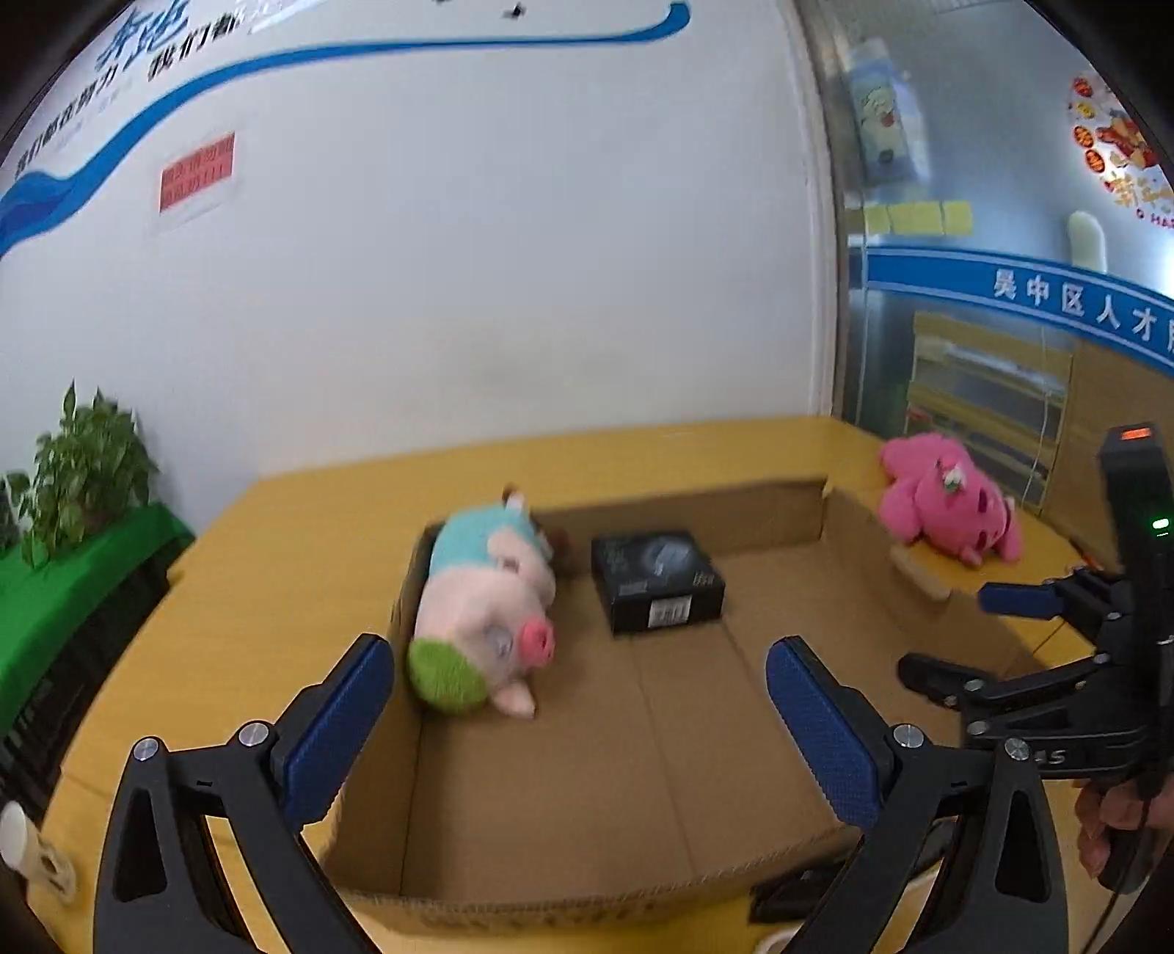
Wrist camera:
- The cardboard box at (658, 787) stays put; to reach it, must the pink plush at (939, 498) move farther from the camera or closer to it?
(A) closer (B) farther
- A
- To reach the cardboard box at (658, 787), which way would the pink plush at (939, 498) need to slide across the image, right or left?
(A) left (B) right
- A
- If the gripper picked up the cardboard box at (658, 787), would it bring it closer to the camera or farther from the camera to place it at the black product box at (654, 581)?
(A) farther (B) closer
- A
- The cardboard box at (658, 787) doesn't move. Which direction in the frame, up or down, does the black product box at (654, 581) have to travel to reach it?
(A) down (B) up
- A
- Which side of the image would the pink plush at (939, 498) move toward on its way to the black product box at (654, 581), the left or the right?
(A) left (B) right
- A
